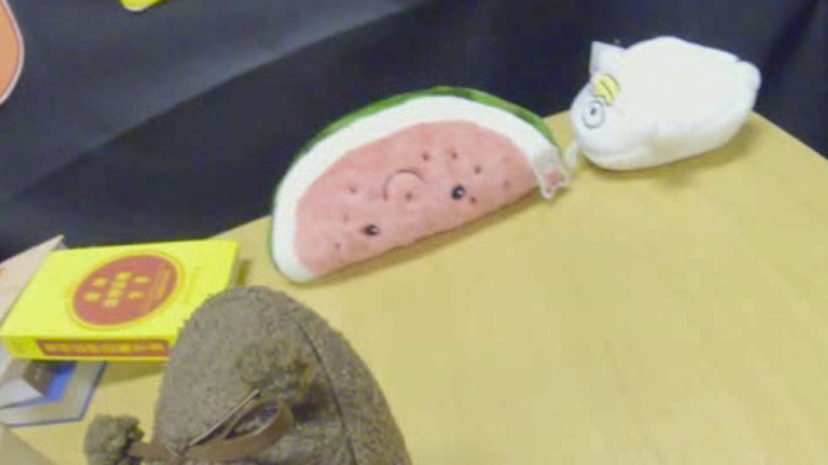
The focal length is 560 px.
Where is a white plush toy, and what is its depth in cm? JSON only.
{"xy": [664, 102], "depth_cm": 47.4}
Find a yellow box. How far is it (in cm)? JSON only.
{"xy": [120, 298], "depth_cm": 54.3}
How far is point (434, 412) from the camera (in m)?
0.401
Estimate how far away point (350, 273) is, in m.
0.585
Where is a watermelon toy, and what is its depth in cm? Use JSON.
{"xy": [414, 184], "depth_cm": 52.2}
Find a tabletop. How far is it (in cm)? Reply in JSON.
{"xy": [777, 417], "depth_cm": 28.2}
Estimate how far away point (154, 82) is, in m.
0.724
